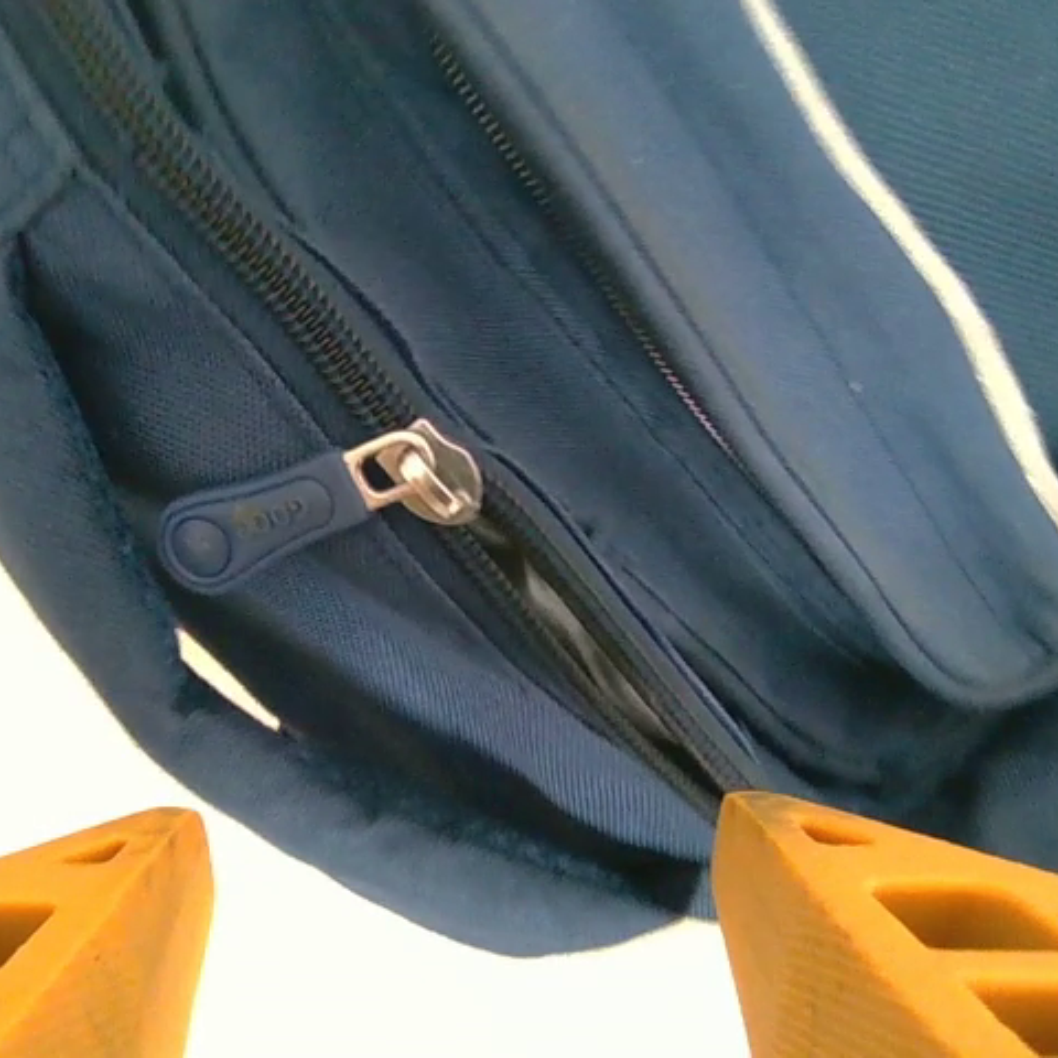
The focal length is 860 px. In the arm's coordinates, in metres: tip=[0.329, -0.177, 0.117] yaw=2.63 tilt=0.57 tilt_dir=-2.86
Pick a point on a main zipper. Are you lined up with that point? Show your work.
Main zipper: pixel (164, 155)
Spot straight below the gripper: (263, 657)
Error right in the picture ≈ -0.026 m
Error up in the picture ≈ 0.081 m
Picture right, in the arm's axes = (cos(yaw), sin(yaw)) = (cos(2.63), sin(2.63)) = (-0.872, 0.490)
Picture up, in the arm's axes = (-sin(yaw), cos(yaw)) = (-0.490, -0.872)
Move = error right * picture right + error up * picture up = -0.026 * (-0.872, 0.490) + 0.081 * (-0.490, -0.872) = (-0.017, -0.083) m
New position = tip + move = (0.329, -0.177) + (-0.017, -0.083) = (0.312, -0.260) m
Length of the move = sqrt((-0.017)^2 + (-0.083)^2) = 0.085 m
Lined up (within 0.02 m)? 0.085 >= 0.02, so no
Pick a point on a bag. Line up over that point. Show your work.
Bag: pixel (620, 406)
Spot straight below the gripper: (263, 657)
Error right in the picture ≈ 0.044 m
Error up in the picture ≈ 0.051 m
Picture right, in the arm's axes = (cos(yaw), sin(yaw)) = (cos(2.63), sin(2.63)) = (-0.872, 0.490)
Picture up, in the arm's axes = (-sin(yaw), cos(yaw)) = (-0.490, -0.872)
Move = error right * picture right + error up * picture up = 0.044 * (-0.872, 0.490) + 0.051 * (-0.490, -0.872) = (-0.063, -0.023) m
New position = tip + move = (0.329, -0.177) + (-0.063, -0.023) = (0.266, -0.200) m
Length of the move = sqrt((-0.063)^2 + (-0.023)^2) = 0.067 m
Already lined up (within 0.02 m)? 0.067 >= 0.02, so no
